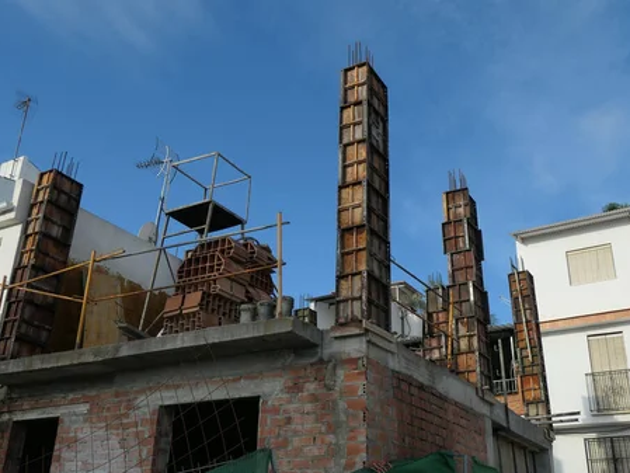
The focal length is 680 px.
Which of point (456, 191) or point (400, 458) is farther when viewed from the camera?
point (456, 191)

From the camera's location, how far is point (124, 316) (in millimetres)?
11886

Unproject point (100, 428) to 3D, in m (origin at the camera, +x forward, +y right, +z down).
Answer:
(8.57, -2.66, 2.38)

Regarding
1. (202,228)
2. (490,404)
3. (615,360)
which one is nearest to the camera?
(490,404)

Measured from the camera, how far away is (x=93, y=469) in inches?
329

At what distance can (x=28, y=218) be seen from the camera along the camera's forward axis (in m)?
11.3

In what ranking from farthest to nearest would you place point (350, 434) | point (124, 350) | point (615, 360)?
1. point (615, 360)
2. point (124, 350)
3. point (350, 434)

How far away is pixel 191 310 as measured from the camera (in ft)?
32.3

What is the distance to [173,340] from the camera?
25.7 feet

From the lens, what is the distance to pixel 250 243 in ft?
36.9

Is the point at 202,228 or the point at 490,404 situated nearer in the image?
the point at 490,404

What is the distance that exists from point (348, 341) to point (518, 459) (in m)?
6.14

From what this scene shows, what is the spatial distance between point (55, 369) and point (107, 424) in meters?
1.04

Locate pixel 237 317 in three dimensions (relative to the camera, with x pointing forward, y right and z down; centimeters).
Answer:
(1041, -117, 124)

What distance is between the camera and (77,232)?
12.1 m

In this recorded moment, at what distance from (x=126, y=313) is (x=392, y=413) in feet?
20.6

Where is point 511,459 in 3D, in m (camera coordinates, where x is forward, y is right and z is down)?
(11.34, 3.33, 3.79)

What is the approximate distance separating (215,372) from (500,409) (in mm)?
5286

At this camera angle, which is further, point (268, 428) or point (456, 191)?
point (456, 191)

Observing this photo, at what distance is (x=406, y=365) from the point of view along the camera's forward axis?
793cm

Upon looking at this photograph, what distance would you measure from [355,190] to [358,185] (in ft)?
0.21

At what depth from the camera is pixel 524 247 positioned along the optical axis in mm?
25229

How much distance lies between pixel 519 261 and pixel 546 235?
1.39 m
